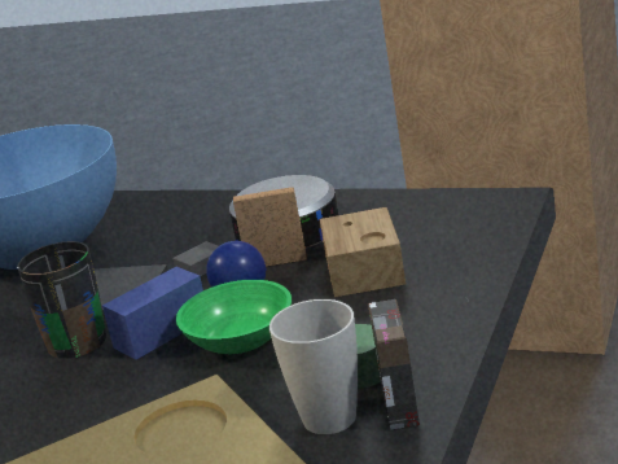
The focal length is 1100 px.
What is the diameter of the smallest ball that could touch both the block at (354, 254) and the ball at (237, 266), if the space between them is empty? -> 44 millimetres
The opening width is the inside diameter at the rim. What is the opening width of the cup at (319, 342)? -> 45 millimetres
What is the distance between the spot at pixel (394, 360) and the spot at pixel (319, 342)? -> 43 millimetres
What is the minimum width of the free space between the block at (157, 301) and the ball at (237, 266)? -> 12 millimetres
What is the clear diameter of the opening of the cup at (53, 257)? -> 47 millimetres
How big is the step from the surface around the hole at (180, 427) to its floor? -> 4 millimetres
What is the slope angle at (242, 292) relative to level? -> 63 degrees
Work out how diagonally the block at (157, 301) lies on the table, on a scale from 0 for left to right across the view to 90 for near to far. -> 43 degrees
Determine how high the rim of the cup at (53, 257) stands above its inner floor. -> 63 millimetres
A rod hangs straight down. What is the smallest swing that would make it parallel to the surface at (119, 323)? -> 1 degree
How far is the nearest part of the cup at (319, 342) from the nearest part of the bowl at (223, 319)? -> 61 millimetres
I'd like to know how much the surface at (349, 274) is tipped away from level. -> 90 degrees
